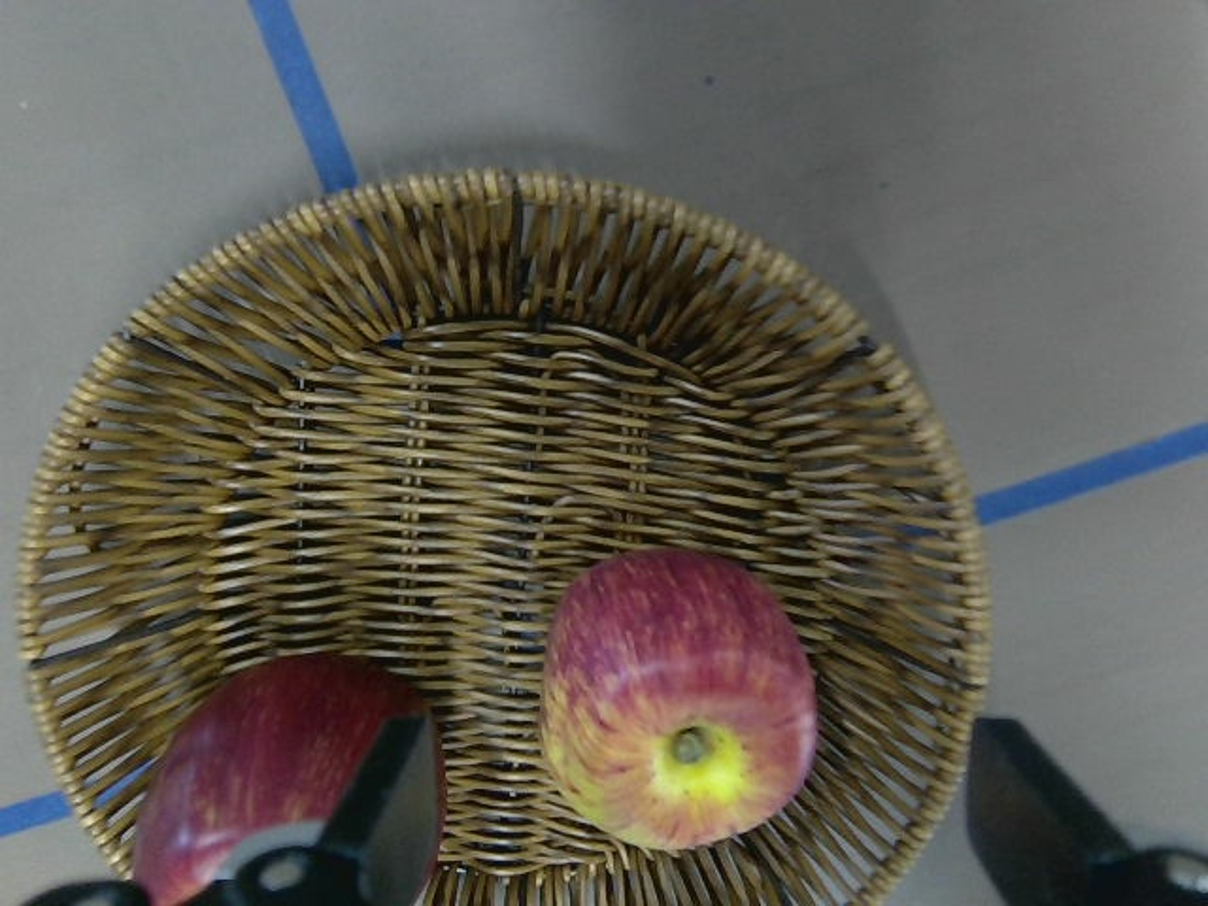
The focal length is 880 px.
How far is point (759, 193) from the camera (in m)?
0.247
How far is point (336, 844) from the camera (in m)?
0.105
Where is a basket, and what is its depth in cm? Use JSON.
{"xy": [429, 395], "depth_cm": 25.5}
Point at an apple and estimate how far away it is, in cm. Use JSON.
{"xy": [676, 684], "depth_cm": 21.4}
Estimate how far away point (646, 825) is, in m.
0.225
